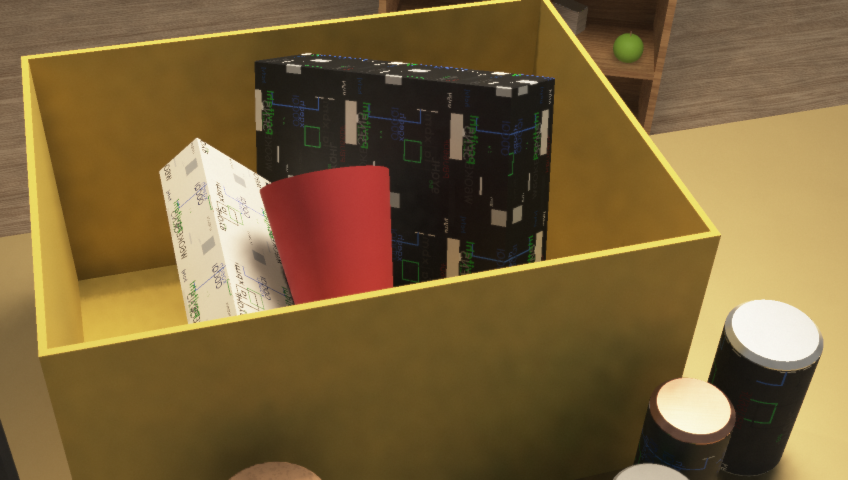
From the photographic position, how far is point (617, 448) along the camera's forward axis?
2.670ft

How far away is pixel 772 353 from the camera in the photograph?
757mm

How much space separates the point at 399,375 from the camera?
0.69m

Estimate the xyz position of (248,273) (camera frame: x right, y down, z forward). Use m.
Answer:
(-0.108, 0.021, 0.705)

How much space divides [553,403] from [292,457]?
17.6 centimetres

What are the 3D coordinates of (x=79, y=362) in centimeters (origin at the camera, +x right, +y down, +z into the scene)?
(-18.4, 6.6, 61.2)

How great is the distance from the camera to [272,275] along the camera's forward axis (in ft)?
2.39

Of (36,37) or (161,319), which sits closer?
(161,319)

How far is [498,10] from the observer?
0.90 m

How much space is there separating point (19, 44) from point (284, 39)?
2.14 meters

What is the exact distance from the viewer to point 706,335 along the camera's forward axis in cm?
93.8

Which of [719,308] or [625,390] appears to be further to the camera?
[719,308]

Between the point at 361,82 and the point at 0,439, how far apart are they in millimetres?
355

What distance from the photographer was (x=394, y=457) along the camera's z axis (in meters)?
0.75

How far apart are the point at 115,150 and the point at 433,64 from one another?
0.26 meters

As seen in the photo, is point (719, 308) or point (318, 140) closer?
point (318, 140)

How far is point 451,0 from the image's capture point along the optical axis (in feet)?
8.42
